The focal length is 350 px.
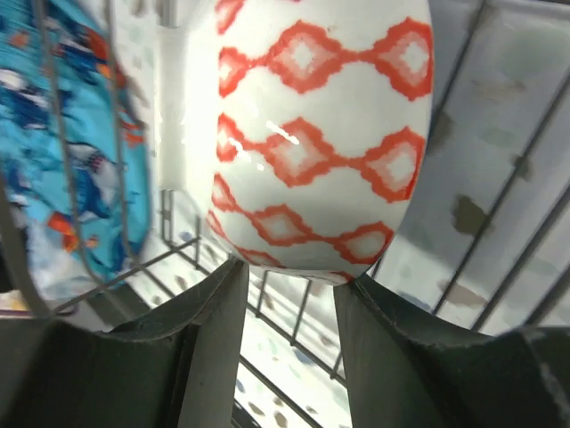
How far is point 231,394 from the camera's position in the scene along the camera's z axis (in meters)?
0.12

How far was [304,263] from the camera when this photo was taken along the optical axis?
0.325 ft

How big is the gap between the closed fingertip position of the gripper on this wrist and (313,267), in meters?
0.05

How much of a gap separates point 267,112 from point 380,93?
2.5 centimetres

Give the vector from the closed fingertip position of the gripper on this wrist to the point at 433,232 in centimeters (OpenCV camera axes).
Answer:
(6.7, -1.2, 1.3)

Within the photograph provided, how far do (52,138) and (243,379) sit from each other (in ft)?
0.84

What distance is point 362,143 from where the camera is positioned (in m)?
0.08

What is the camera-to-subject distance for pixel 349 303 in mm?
111

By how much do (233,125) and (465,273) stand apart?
0.421 feet

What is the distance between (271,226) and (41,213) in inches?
11.33

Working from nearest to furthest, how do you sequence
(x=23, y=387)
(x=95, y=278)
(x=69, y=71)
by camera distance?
(x=23, y=387)
(x=69, y=71)
(x=95, y=278)

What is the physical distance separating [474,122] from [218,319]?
0.12 meters

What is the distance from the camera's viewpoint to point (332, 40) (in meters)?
0.07

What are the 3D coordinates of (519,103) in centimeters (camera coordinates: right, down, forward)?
(8.3, -4.2, 12.6)

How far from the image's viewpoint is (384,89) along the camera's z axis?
0.07 m

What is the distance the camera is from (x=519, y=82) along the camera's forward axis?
0.12 meters

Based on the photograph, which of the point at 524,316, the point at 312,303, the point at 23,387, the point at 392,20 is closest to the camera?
the point at 23,387

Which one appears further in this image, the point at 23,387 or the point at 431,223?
the point at 431,223

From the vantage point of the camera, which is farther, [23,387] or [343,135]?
[343,135]

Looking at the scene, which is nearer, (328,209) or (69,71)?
(328,209)

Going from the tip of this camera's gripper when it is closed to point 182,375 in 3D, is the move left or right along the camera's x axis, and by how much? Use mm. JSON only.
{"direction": "left", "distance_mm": 20}

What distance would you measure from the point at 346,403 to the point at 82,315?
481 millimetres

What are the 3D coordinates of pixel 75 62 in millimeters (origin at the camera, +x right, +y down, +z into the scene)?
(-168, -121, 267)

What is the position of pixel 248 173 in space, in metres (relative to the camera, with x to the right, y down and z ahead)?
(-0.011, -0.011, 0.086)

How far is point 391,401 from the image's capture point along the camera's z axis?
67 millimetres

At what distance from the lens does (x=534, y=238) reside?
0.450ft

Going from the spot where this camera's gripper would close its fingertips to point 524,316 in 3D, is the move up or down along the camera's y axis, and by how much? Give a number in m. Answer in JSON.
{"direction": "down", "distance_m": 0.024}
